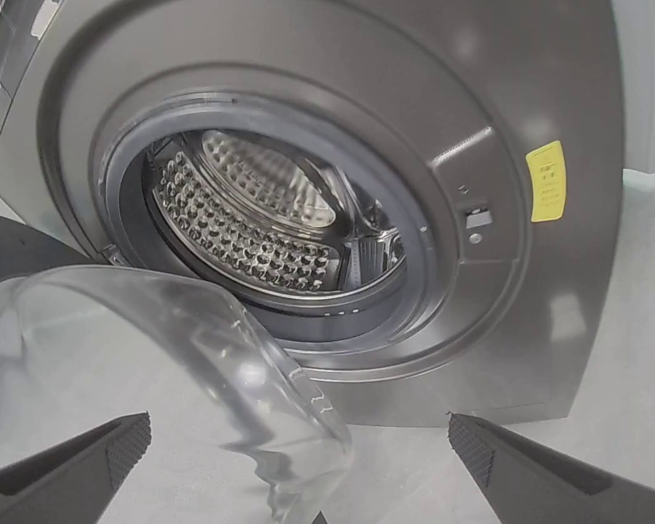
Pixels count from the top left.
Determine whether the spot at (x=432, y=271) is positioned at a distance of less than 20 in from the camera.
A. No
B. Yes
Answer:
B.
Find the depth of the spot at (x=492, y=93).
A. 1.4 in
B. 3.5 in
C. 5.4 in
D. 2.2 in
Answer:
C.
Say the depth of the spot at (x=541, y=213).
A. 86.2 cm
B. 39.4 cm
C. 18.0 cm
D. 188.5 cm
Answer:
C.
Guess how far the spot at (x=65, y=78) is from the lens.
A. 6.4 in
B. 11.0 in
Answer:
A.
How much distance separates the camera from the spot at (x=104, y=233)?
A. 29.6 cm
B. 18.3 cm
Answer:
A.
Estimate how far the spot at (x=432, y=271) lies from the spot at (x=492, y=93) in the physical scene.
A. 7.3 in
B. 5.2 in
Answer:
B.
